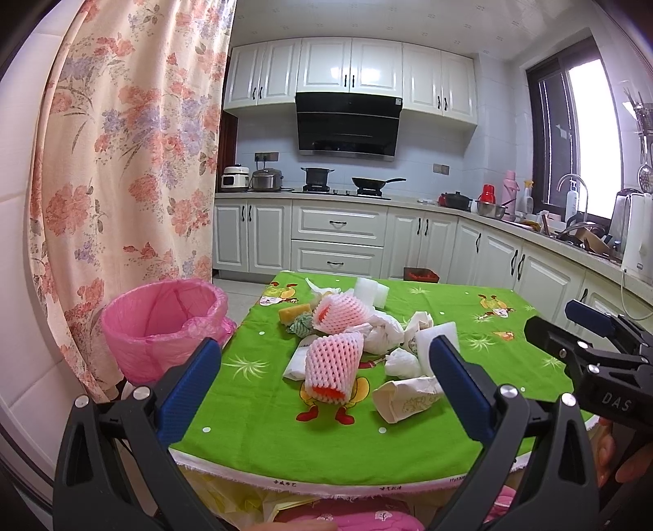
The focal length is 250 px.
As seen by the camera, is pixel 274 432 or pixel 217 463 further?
pixel 274 432

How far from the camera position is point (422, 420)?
10.82 inches

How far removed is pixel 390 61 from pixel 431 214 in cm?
143.6

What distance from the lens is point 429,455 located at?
0.723ft

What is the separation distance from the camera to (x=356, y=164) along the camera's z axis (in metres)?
2.251

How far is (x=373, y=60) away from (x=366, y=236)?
63.10 inches

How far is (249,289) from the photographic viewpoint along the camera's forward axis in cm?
207.7

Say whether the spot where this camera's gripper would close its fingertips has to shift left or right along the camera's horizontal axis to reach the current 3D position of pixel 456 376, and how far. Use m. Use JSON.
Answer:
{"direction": "right", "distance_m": 0.053}

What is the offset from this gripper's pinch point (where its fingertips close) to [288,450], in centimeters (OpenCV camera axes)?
(-4.2, 17.5, 10.4)

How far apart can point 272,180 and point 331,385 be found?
81.90 inches

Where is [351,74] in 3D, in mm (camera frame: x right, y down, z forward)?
(225, -1667, 1688)

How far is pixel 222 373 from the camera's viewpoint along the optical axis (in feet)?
1.128

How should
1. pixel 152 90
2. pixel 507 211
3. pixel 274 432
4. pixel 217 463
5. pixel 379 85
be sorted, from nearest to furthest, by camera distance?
pixel 217 463
pixel 274 432
pixel 152 90
pixel 507 211
pixel 379 85

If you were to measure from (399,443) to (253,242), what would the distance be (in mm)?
1977

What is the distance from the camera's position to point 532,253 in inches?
33.53

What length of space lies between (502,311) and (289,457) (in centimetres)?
63.4

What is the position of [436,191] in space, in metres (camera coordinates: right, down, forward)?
(1.095, -0.765, 2.234)

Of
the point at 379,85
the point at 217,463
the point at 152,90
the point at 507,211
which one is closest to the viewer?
the point at 217,463

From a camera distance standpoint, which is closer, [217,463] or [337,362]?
[217,463]

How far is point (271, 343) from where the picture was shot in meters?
0.430

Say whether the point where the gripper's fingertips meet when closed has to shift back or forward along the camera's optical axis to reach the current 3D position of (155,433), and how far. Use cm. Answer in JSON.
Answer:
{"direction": "back", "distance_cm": 8.4}

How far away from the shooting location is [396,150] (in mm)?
2160

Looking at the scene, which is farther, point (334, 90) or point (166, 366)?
point (334, 90)

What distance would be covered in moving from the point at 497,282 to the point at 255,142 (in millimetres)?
2448

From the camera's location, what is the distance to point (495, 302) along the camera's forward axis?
2.000 ft

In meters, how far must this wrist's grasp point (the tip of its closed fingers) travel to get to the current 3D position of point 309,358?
0.202

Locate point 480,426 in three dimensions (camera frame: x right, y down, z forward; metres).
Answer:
(0.053, 0.054, 0.061)
